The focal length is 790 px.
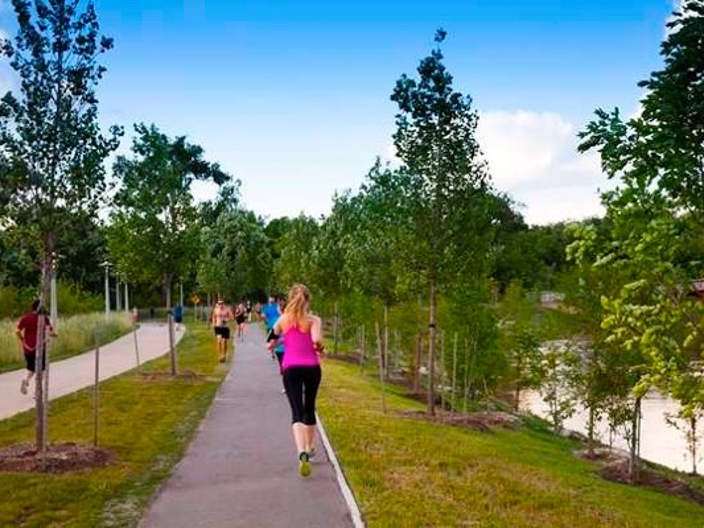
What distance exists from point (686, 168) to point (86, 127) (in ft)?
25.3

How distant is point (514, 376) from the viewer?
3139 cm

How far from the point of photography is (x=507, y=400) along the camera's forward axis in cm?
3499

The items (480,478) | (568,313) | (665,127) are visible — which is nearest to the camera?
(665,127)

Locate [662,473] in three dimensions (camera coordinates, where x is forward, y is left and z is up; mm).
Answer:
(20567, -8094, -5460)

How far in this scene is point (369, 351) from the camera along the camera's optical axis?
39721 mm

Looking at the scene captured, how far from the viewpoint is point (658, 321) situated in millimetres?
8172

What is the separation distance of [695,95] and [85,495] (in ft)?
25.2

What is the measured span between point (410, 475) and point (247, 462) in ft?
6.67

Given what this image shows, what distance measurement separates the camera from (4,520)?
7382mm

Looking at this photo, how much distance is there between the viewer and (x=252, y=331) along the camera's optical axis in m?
45.4

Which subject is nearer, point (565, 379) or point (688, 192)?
point (688, 192)

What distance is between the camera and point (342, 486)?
28.0 ft

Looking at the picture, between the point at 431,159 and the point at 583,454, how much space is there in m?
10.0

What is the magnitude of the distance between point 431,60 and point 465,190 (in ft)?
9.54

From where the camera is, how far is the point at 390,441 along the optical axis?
480 inches

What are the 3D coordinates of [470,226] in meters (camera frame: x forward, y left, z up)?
(17.29, -2.61, 0.83)

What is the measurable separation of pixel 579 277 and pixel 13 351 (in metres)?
17.4

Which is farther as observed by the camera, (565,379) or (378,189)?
(378,189)

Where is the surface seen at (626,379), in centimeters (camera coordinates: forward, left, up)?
(1866, -650, -273)

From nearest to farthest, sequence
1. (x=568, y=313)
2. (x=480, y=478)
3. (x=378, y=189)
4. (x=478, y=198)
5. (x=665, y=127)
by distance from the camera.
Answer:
(x=665, y=127) → (x=480, y=478) → (x=478, y=198) → (x=568, y=313) → (x=378, y=189)

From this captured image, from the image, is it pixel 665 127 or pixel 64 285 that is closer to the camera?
pixel 665 127

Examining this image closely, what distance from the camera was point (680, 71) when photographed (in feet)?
27.5
